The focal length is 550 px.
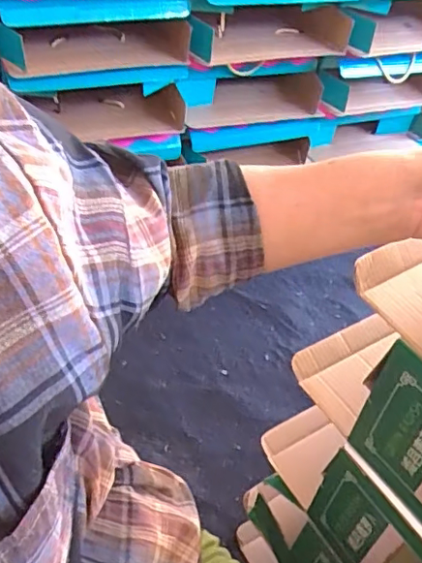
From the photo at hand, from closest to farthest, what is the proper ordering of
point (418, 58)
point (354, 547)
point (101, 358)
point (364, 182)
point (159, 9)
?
point (101, 358)
point (364, 182)
point (354, 547)
point (159, 9)
point (418, 58)

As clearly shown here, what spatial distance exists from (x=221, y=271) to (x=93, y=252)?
136 mm

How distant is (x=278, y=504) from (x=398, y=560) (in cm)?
24.7

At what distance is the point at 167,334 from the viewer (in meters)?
1.080

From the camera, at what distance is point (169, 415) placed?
38.08 inches

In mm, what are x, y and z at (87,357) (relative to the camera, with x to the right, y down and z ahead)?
(-51, 31, 224)

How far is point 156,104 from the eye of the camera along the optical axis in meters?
1.132

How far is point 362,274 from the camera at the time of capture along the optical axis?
410mm

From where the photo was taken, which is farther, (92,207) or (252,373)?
(252,373)

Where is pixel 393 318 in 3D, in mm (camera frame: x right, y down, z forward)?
(130, 26, 397)

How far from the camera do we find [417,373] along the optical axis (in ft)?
1.268

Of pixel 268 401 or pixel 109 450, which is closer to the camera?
pixel 109 450

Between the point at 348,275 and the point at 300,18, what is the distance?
1.850ft

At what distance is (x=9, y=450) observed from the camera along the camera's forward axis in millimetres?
204

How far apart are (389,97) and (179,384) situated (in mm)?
924

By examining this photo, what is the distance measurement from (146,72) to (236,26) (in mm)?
315

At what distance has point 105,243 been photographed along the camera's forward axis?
0.254 meters

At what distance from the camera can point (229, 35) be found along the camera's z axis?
1221mm

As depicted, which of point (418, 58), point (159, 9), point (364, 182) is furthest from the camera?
point (418, 58)

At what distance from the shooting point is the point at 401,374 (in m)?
0.396

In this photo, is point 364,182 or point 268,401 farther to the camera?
point 268,401

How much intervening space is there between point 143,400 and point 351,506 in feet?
1.751

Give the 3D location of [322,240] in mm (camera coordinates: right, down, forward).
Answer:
(73, -27, 361)
